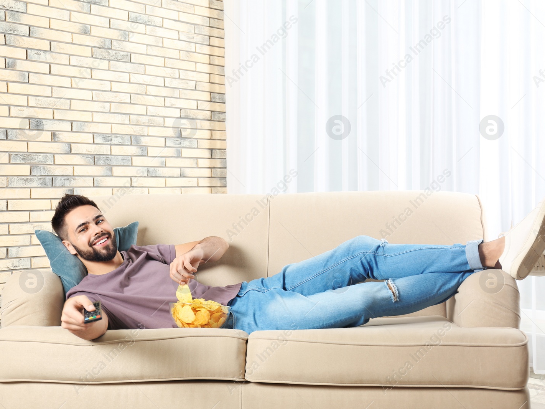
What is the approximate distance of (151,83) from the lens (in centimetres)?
346

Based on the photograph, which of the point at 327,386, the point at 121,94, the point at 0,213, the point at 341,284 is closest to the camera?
the point at 327,386

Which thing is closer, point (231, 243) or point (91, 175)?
point (231, 243)

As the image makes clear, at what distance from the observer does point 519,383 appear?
4.69ft

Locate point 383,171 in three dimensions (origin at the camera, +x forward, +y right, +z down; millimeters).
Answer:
(2928, 638, -188)

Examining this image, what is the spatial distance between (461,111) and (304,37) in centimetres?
122

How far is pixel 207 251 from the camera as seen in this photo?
197 centimetres

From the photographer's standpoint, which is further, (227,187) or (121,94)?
(227,187)

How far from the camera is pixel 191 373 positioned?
152cm

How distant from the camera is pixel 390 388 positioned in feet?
4.86

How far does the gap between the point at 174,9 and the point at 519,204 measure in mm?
2600

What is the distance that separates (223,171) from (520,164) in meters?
2.13

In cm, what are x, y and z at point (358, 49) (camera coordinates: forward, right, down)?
(302, 51, -92)

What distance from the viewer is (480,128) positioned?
2.58 metres

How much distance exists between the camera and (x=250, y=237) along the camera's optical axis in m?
2.15

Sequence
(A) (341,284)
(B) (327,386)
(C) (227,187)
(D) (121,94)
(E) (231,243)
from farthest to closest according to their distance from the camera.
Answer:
(C) (227,187), (D) (121,94), (E) (231,243), (A) (341,284), (B) (327,386)

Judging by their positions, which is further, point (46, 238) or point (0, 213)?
point (0, 213)

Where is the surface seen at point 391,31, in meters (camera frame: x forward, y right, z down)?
(2.89, 0.67, -0.98)

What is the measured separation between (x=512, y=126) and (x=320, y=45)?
129 centimetres

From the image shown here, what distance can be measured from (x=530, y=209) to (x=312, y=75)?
5.17ft

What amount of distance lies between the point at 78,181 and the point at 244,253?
4.85 ft

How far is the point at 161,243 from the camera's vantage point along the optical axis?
2.18 meters

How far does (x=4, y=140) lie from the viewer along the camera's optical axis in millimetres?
2786
